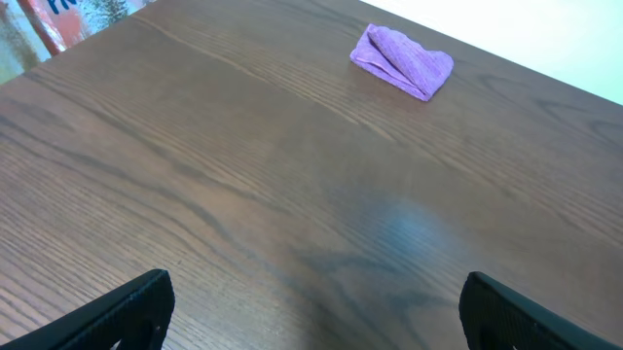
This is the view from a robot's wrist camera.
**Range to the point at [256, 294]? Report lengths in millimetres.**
Roughly 327 millimetres

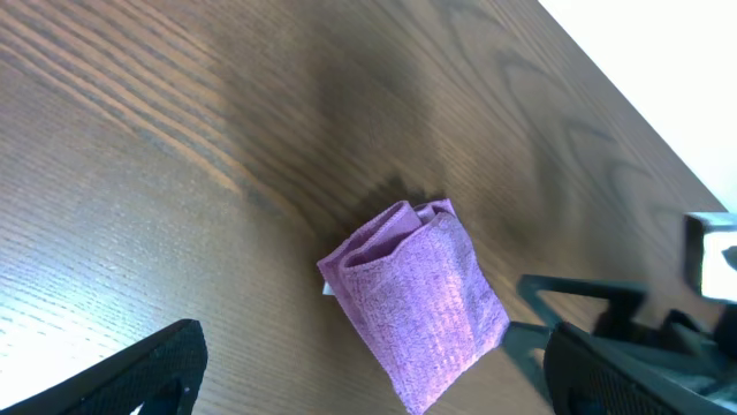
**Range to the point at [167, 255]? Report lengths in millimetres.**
Roughly 245 millimetres

